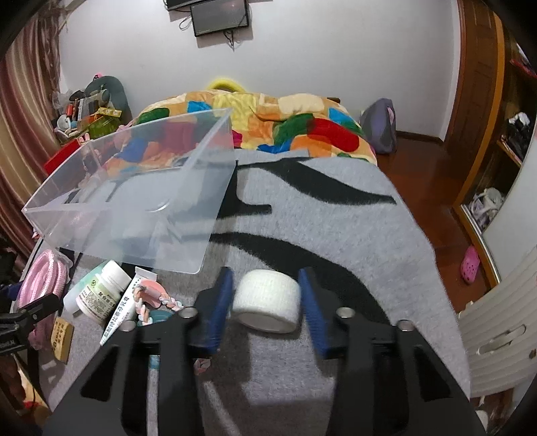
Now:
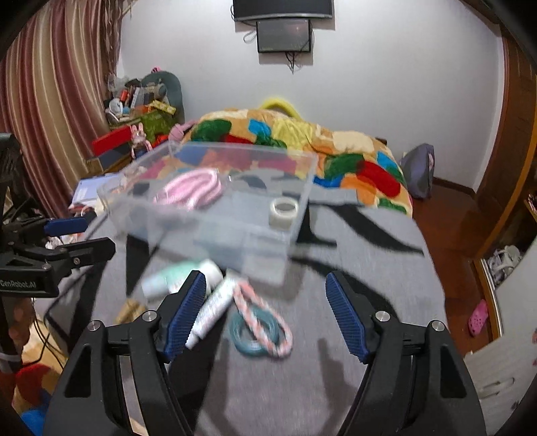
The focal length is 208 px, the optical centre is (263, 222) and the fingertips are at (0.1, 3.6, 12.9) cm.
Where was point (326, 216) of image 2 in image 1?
[258, 177]
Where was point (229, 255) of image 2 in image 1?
[138, 248]
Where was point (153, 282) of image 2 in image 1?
[71, 295]
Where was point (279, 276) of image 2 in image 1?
[195, 262]
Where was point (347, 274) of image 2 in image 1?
[287, 243]
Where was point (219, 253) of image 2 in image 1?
[129, 248]
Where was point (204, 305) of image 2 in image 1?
[113, 314]
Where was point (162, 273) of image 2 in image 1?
[79, 284]
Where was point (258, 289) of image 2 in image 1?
[170, 284]
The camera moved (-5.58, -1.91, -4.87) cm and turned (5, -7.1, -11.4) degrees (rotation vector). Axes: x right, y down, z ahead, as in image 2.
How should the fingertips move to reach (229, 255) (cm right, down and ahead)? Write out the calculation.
Match in image 1: (138, 248)
Lens distortion: too large to triangulate
Depth by eye ≈ 19.0 cm
Right of the camera = (x − centre x) × depth / focal length = (229 − 263) × 19.0 / 208 = -3.1 cm
Down from the camera = (y − centre y) × depth / focal length = (255 − 222) × 19.0 / 208 = 3.0 cm
From the fingertips = (right, down, depth) − fingertips = (-3.1, 3.0, 19.0) − (0.1, 3.6, 12.9) = (-3.2, -0.6, 6.1) cm
Would the fingertips close on that exact spot? no
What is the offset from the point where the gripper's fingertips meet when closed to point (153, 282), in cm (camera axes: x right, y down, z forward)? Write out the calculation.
Match in image 1: (71, 295)
Lens distortion: too large to triangulate
Depth by eye ≈ 18.3 cm
Right of the camera ≈ -11.2 cm
Down from the camera ≈ 6.0 cm
From the fingertips = (right, down, depth) − fingertips = (-11.2, 6.0, 18.3) − (0.1, 3.6, 12.9) = (-11.3, 2.4, 5.4) cm
Would the fingertips close on that exact spot? no
